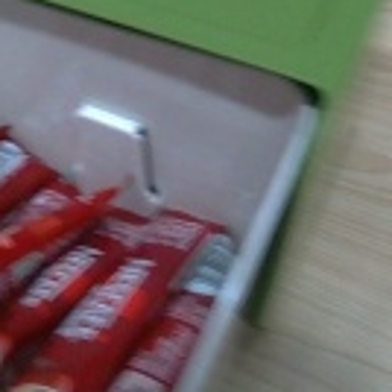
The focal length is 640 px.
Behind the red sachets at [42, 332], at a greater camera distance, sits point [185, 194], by 2 inches.
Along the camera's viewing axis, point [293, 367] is 10 inches out.
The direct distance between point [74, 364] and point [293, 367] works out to 4 inches.
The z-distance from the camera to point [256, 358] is 10 inches.
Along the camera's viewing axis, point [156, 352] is 7 inches out.
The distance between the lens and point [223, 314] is 5 inches.
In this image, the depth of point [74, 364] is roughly 6 inches.
